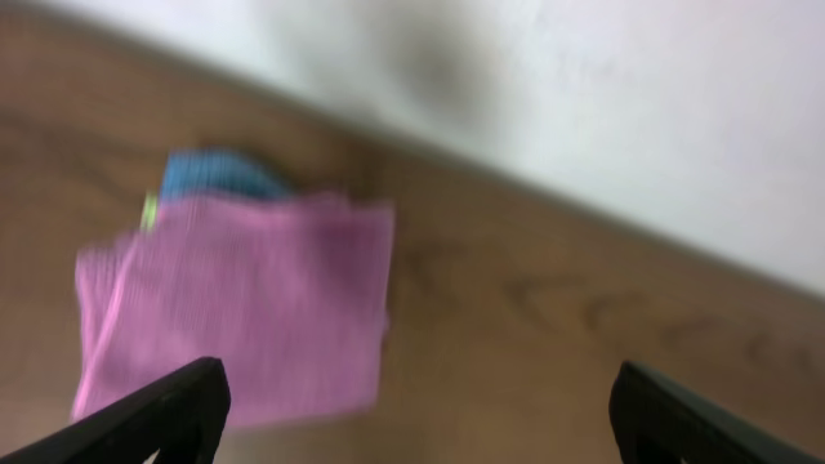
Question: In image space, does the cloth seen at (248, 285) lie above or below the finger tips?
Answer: Above

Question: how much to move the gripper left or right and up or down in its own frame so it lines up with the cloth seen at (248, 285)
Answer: Left: 102 millimetres, down: 69 millimetres

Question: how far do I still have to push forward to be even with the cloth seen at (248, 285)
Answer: 144 millimetres

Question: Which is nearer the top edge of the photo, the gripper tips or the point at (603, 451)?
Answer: The gripper tips

